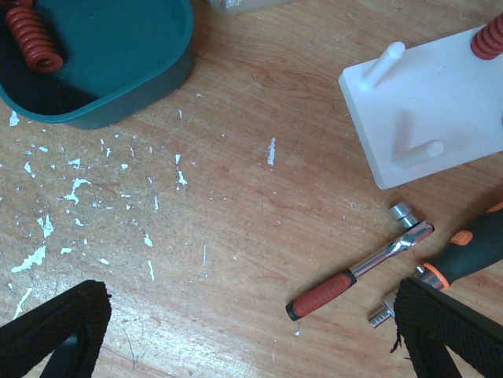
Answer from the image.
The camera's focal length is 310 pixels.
Would you say the red grip at [315, 298] is less than 30 cm from the gripper's fingertips?
Yes.
Would you say the teal bin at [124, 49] is less than 50 cm from the gripper's fingertips?
Yes.
Would you say the small red spring at [28, 31] is less than 80 cm from the gripper's fingertips?
Yes.
Would you say the orange-black screwdriver at [475, 248] is less than 50 cm from the gripper's fingertips?
Yes.
